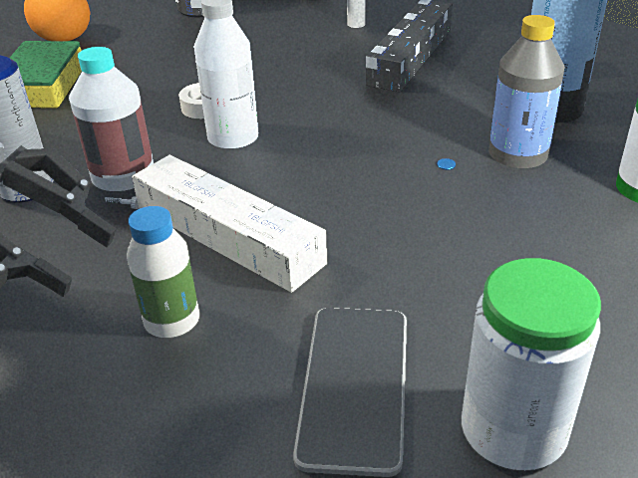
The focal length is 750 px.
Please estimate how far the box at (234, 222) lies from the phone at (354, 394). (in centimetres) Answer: Approximately 19.5 cm.
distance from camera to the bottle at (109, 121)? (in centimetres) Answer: Approximately 71.5 cm.
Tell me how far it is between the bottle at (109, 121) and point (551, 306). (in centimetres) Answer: Approximately 46.1 cm.
